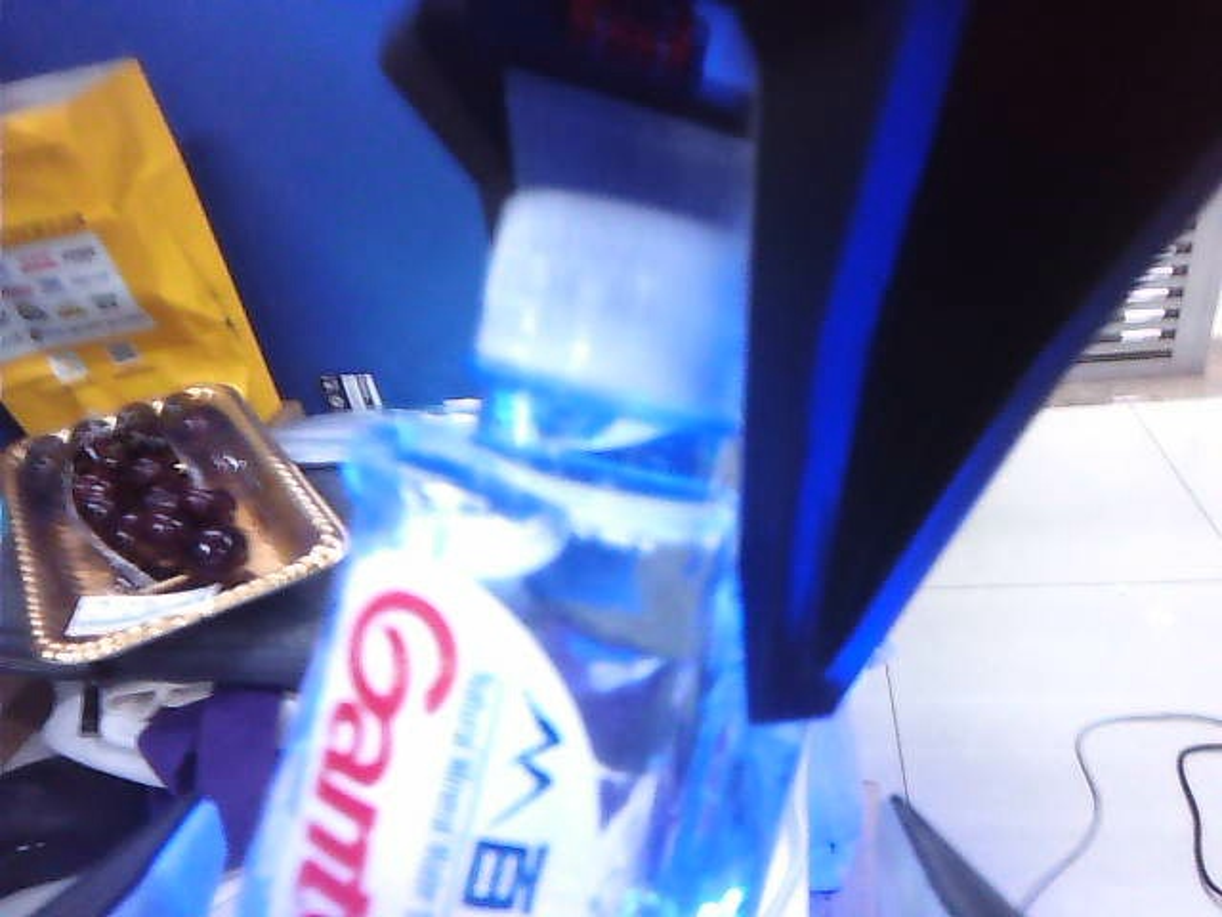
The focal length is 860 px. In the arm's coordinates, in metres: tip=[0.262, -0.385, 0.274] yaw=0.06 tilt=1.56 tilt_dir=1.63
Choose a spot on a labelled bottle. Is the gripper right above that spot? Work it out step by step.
Labelled bottle: pixel (516, 690)
Where the gripper would land: (542, 808)
Offset right in the image ≈ 0.006 m (as if seen from straight overhead; perspective puts the point's pixel left of the landing spot)
Offset up in the image ≈ -0.012 m (as if seen from straight overhead; perspective puts the point's pixel above the landing spot)
Image right, in the arm's axes = (cos(yaw), sin(yaw)) = (cos(0.06), sin(0.06)) = (0.998, 0.060)
Image up, in the arm's axes = (-sin(yaw), cos(yaw)) = (-0.060, 0.998)
Move = offset right × image right + offset up × image up = 0.006 × (0.998, 0.060) + (-0.012) × (-0.060, 0.998) = (0.007, -0.012) m
Goal = tip + move = (0.262, -0.385) + (0.007, -0.012) = (0.269, -0.397) m
Length of the move = √(0.007² + (-0.012)²) = 0.014 m
Lined up (within 0.02 m)? 0.014 < 0.02, so yes
